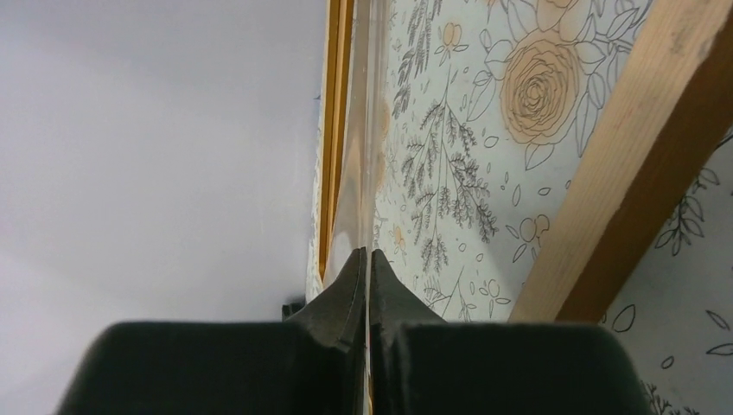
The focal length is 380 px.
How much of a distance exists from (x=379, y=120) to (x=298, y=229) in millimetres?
420

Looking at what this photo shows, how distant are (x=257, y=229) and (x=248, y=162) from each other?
145 mm

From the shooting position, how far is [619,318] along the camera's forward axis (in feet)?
0.358

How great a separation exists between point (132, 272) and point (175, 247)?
9.4 cm

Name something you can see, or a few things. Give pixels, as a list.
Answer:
- thin clear sheet [359,173]

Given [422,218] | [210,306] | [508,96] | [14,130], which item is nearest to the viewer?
[508,96]

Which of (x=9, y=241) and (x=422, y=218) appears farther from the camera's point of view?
(x=9, y=241)

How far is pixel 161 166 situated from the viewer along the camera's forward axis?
1.702ft

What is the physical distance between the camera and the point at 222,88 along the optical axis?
47.0 cm

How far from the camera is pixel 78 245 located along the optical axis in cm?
57.0

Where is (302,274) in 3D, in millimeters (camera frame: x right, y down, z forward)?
(-139, 130, 775)

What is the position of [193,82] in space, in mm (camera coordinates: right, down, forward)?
(-217, -158, 455)

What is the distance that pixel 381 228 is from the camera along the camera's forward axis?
307 mm

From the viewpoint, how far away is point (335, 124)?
39.1 cm

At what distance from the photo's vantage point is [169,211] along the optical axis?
575 mm

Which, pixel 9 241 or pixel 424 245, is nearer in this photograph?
pixel 424 245

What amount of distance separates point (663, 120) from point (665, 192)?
0.070ft

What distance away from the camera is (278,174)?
583mm
